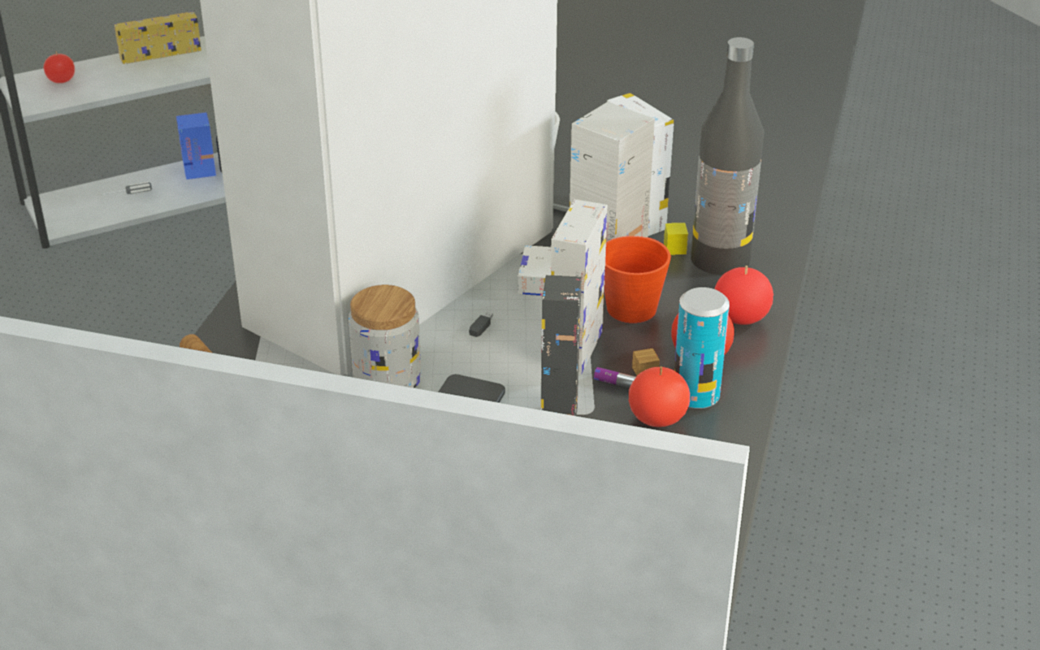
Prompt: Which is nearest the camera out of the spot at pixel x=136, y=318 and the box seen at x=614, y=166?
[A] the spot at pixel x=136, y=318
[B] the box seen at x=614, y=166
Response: [B]

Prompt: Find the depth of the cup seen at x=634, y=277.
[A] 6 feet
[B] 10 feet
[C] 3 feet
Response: [A]

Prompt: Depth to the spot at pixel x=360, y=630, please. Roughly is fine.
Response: 4 feet

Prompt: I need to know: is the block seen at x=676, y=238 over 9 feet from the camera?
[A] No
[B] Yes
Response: [A]

